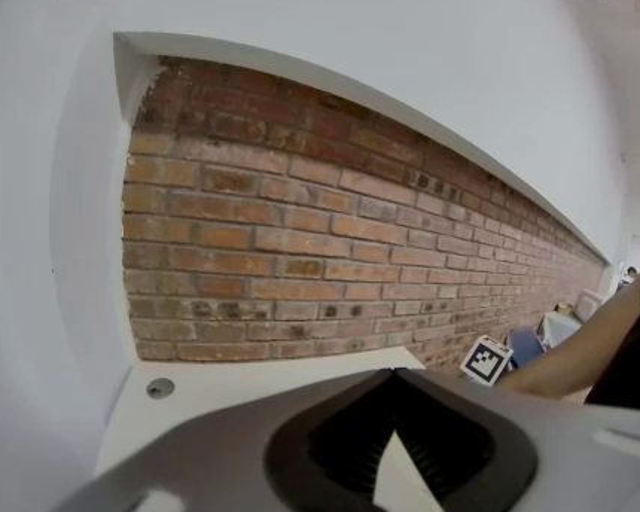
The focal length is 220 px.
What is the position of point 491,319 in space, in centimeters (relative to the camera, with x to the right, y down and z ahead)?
(85.4, 33.0, 88.6)

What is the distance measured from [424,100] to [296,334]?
65.7cm

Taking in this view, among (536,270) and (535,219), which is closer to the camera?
(535,219)

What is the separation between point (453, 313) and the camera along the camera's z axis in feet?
2.547

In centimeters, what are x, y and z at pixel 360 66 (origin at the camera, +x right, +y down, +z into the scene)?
(5.4, -35.5, 34.4)

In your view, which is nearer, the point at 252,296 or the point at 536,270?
the point at 252,296

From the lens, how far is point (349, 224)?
580mm

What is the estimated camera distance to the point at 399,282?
0.664 metres

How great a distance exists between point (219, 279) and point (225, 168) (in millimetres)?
244

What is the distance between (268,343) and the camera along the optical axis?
596 mm

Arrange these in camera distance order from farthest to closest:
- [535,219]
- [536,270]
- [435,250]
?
[536,270]
[535,219]
[435,250]

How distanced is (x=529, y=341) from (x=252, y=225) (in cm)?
130.4

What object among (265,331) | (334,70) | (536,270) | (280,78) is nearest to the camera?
(334,70)

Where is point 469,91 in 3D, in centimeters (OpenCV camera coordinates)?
(34.2, -42.6, 40.2)

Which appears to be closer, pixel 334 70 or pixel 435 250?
pixel 334 70

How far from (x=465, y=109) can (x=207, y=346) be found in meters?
0.874

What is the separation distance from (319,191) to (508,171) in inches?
23.51

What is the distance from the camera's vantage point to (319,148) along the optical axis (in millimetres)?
514

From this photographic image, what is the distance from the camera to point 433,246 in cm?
67.0

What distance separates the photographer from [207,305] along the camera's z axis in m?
0.534

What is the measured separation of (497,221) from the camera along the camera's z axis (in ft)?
2.401

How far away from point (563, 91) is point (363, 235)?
115.8 centimetres

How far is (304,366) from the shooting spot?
603mm
